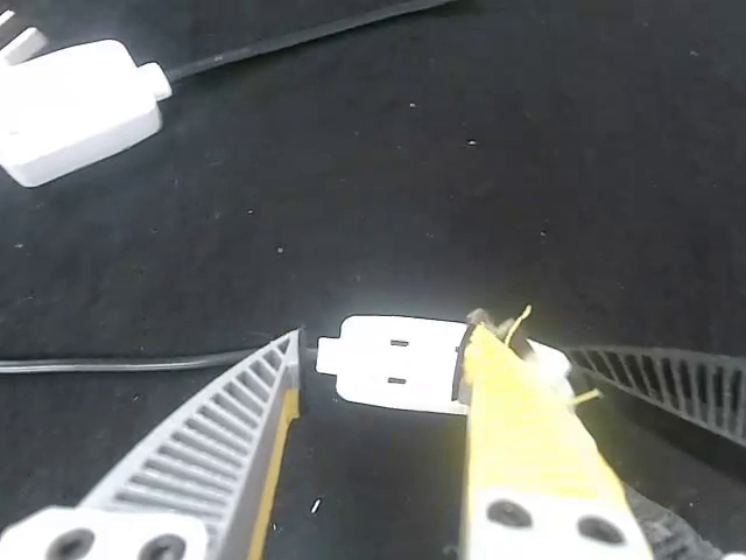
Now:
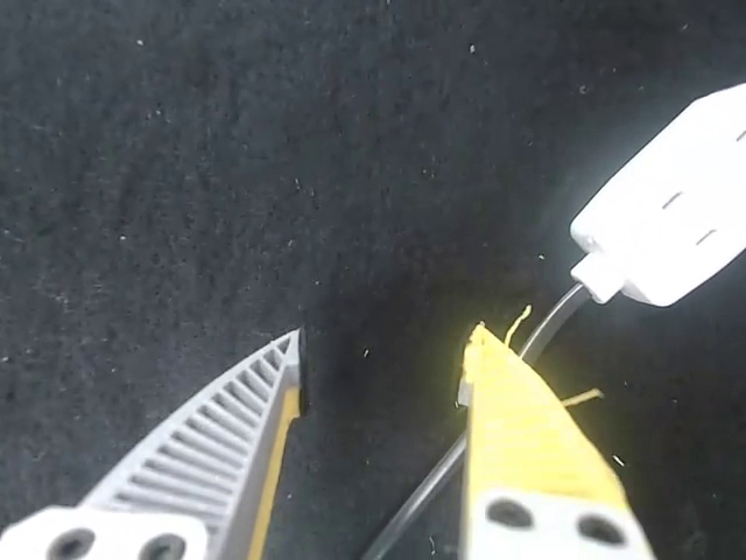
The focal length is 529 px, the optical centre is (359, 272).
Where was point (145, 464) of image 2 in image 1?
on the gripper
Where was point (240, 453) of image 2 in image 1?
on the gripper
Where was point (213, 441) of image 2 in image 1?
on the gripper
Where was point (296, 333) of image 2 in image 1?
on the gripper
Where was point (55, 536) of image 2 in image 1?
on the gripper
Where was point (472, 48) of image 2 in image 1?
[282, 250]
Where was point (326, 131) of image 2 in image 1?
[168, 309]
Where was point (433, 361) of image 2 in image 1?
hidden
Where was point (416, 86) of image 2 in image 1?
[240, 277]
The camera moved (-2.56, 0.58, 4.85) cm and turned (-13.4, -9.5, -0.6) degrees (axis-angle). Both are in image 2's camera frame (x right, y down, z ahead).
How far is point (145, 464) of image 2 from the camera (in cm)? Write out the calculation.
In image 1: it moves with the camera, so can't triangulate
Estimated depth ≈ 8.3 cm
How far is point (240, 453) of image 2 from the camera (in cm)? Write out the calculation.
In image 1: it moves with the camera, so can't triangulate
Estimated depth ≈ 8.7 cm
